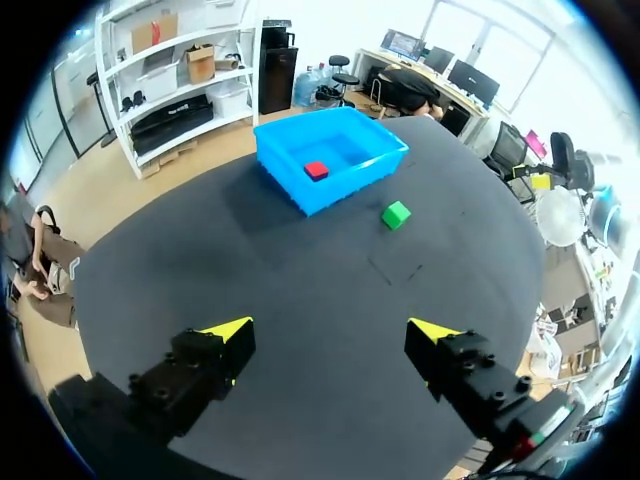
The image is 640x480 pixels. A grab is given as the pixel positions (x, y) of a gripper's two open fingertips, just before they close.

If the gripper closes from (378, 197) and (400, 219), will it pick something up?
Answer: No

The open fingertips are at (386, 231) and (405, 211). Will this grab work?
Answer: Yes

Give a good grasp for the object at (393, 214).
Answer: [[384, 205], [406, 232]]

